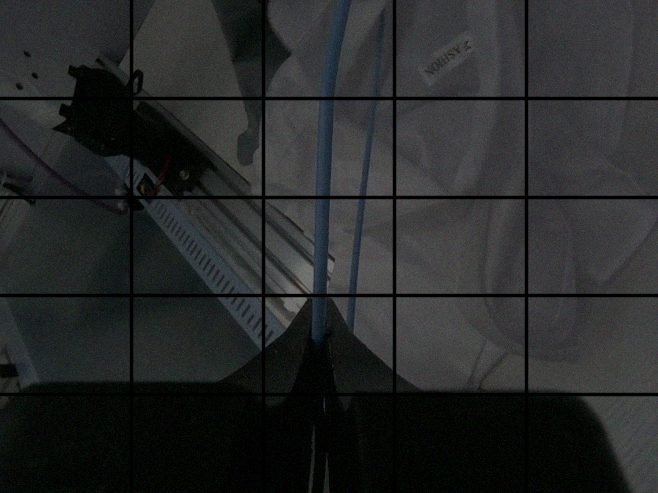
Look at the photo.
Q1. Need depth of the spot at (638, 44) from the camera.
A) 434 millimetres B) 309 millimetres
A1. B

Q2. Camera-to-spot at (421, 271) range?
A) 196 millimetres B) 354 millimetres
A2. B

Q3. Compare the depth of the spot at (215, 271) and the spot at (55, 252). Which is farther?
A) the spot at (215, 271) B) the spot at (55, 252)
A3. B

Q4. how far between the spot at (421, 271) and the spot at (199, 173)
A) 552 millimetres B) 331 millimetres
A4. B

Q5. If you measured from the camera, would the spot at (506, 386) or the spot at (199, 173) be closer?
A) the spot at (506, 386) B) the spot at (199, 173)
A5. A

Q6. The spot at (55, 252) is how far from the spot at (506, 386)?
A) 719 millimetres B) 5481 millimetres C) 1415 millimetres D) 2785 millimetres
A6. A

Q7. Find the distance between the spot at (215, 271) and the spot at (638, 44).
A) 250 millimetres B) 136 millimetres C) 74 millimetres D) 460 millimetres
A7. D

